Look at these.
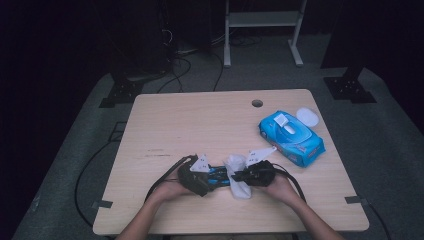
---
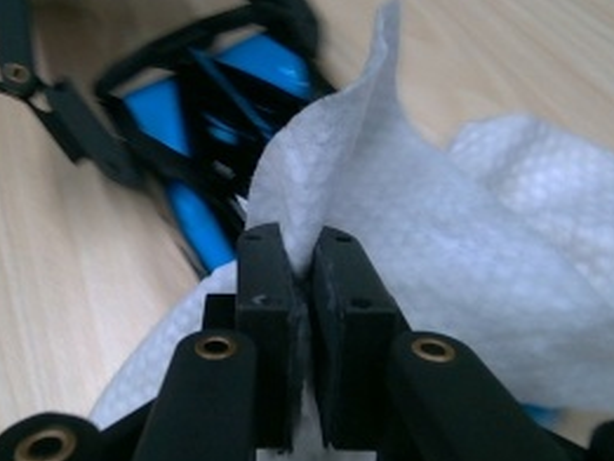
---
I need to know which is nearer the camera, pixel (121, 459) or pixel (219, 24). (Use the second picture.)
Pixel (121, 459) is the nearer one.
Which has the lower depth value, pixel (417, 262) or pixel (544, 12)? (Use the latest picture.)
pixel (417, 262)
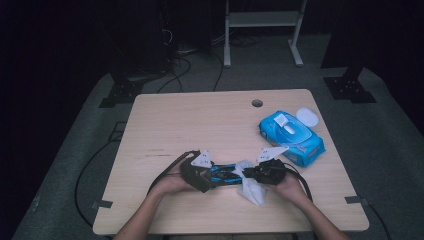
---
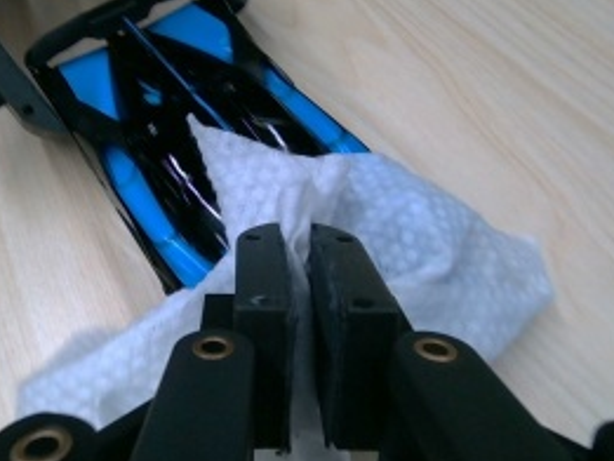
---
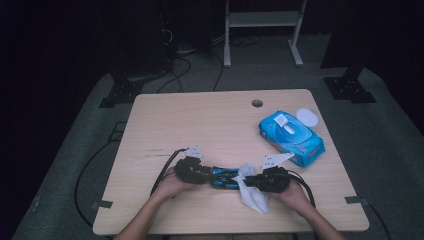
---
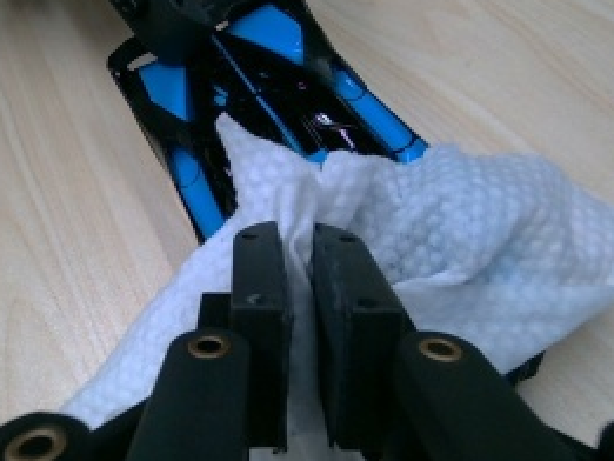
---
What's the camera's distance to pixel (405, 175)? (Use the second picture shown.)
Roughly 0.130 metres from the viewpoint.
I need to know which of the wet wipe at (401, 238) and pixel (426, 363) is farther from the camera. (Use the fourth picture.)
The wet wipe at (401, 238), it's more distant.
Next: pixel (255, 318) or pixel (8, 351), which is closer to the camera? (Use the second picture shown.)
Pretty sure it's pixel (255, 318).
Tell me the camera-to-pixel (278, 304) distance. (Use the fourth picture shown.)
Somewhere near 0.072 metres.
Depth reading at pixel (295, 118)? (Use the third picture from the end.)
It's 0.150 metres away.
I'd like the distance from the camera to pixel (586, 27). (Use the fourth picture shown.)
Roughly 0.203 metres.
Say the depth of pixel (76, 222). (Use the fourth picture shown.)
Approximately 0.154 metres.
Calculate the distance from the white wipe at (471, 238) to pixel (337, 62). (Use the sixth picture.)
Close to 0.085 metres.
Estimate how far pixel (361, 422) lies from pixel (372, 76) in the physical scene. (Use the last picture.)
0.144 metres or so.
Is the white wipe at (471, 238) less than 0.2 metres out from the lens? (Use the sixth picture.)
Yes.
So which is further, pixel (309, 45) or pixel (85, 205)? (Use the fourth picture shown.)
Pixel (309, 45) is more distant.
